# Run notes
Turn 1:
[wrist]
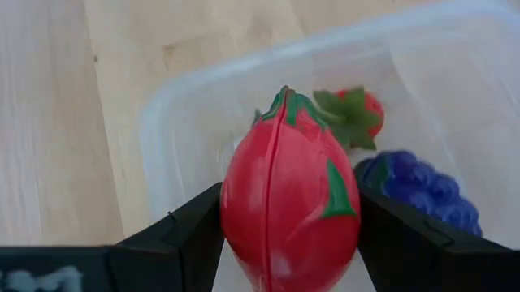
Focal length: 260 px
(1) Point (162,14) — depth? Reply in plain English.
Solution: The photo places point (162,14) at a depth of 18.4 cm.
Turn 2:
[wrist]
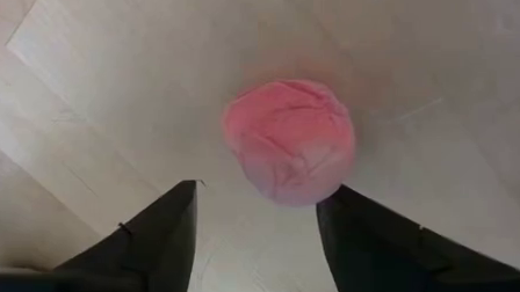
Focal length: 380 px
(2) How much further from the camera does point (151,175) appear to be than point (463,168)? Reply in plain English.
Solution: Behind point (463,168), at a greater camera distance, sits point (151,175), by 2.7 cm.
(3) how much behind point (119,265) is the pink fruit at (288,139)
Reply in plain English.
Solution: The pink fruit at (288,139) sits deeper in the scene than point (119,265), by 2.7 cm.
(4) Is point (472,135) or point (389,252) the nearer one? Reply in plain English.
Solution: Of the two, point (472,135) and point (389,252), the one nearest the camera is point (389,252).
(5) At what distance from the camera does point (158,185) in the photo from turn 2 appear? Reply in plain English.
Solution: In camera coordinates, point (158,185) in the photo from turn 2 has a depth of 13.3 cm.
